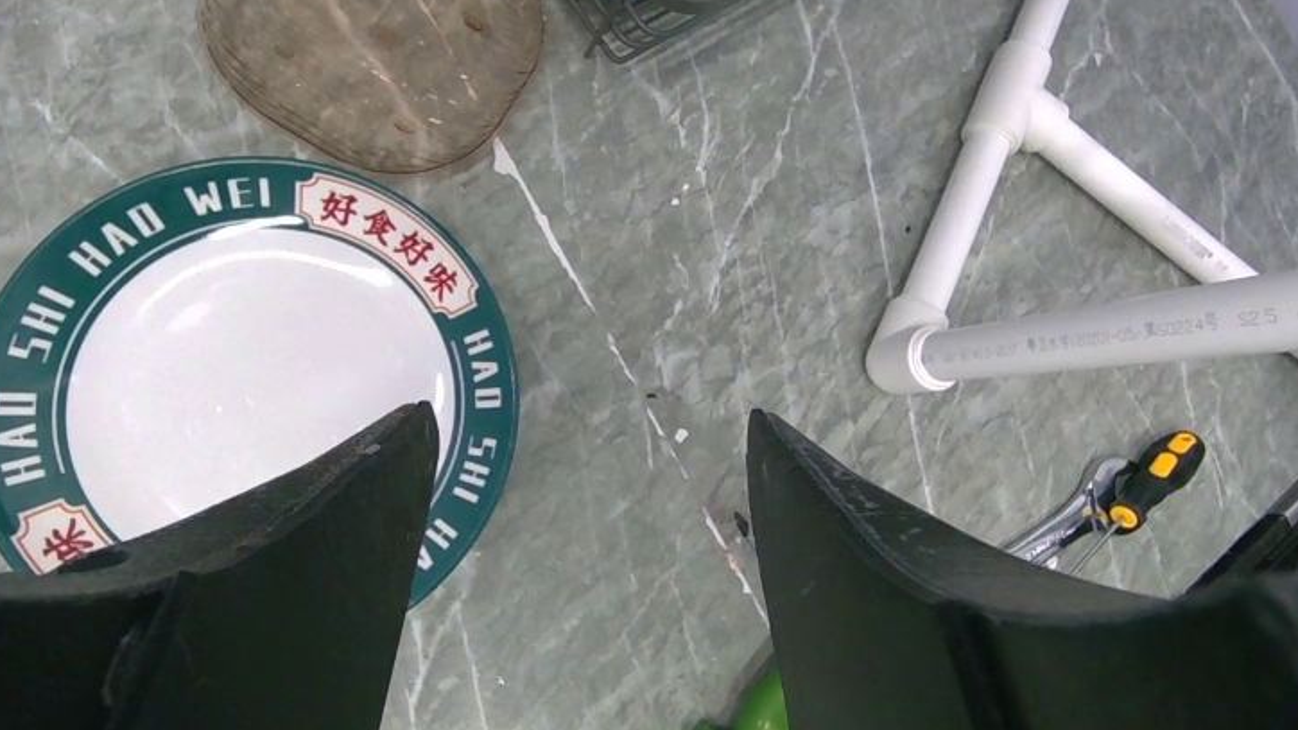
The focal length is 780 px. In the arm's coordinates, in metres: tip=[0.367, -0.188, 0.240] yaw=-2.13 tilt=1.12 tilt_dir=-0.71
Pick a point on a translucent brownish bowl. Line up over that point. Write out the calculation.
Translucent brownish bowl: pixel (373, 26)
Where the gripper would land: (471, 464)
Error right in the image ≈ -0.055 m
Error up in the image ≈ 0.207 m
Image right, in the arm's axes = (cos(yaw), sin(yaw)) = (cos(-2.13), sin(-2.13)) = (-0.531, -0.848)
Image up, in the arm's axes = (-sin(yaw), cos(yaw)) = (0.848, -0.531)
Move = error right × image right + error up × image up = -0.055 × (-0.531, -0.848) + 0.207 × (0.848, -0.531) = (0.205, -0.063) m
Goal = tip + move = (0.367, -0.188) + (0.205, -0.063) = (0.572, -0.251) m
Distance to move = √(0.205² + (-0.063)²) = 0.214 m
Lined up already (within 0.02 m)? 0.214 ≥ 0.02, so no
